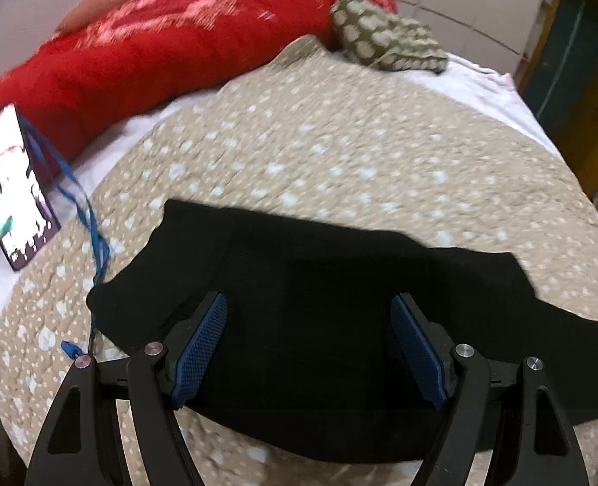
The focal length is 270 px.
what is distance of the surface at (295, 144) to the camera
11.2 in
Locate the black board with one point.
This image doesn't seem to have a black board in it.
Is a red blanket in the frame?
yes
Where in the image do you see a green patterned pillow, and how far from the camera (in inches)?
(380, 34), 17.4 in
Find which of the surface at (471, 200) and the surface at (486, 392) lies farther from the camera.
the surface at (471, 200)
